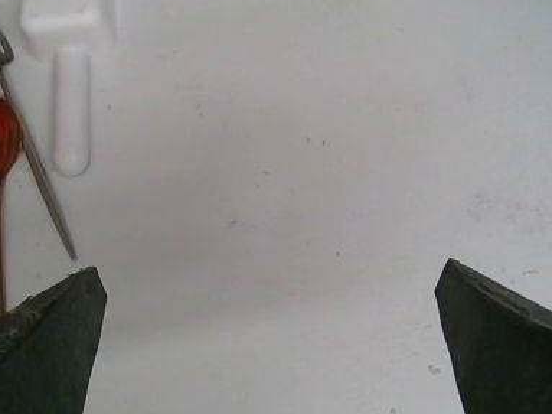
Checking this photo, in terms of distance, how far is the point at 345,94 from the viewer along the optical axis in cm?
42.6

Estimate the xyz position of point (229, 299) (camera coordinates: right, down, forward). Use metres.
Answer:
(-0.031, 0.061, 0.373)

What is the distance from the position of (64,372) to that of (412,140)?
34.5 cm

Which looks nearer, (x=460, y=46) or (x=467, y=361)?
(x=467, y=361)

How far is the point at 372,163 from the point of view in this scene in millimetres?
409

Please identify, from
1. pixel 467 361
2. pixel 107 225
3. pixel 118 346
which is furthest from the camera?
pixel 107 225

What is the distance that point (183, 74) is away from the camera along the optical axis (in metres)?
0.428

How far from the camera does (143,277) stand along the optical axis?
0.376 meters

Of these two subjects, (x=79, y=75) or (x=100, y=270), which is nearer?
(x=100, y=270)

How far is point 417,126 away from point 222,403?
0.774 feet

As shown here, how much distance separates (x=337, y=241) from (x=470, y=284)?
26.8 cm

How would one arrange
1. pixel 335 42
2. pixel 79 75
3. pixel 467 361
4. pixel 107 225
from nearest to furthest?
pixel 467 361 → pixel 107 225 → pixel 79 75 → pixel 335 42

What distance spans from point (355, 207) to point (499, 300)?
0.288 metres

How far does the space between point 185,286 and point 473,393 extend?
0.273 metres

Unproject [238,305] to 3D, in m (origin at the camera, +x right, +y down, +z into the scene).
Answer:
(-0.025, 0.064, 0.373)

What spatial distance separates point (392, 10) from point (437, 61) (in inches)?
2.22

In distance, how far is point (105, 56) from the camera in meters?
0.431

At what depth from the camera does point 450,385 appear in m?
0.362

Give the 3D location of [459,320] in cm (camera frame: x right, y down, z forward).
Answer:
(4.0, 2.5, 12.8)

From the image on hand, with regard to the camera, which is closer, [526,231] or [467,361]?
[467,361]

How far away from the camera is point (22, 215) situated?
1.266ft

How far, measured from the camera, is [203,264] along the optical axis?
0.380 metres

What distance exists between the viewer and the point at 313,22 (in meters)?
0.447
